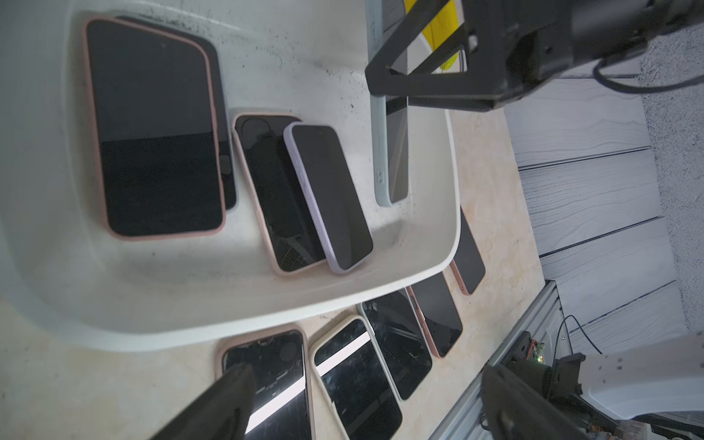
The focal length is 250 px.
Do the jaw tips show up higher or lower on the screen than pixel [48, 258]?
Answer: The jaw tips are lower in the photo.
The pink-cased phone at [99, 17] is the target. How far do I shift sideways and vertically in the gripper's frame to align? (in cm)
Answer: The gripper should go 18.2 cm to the left and 13.5 cm up.
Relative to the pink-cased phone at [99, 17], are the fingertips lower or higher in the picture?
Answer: The fingertips are lower in the picture.
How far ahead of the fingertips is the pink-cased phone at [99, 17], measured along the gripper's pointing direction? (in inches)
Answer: The pink-cased phone at [99, 17] is 6.1 in ahead.
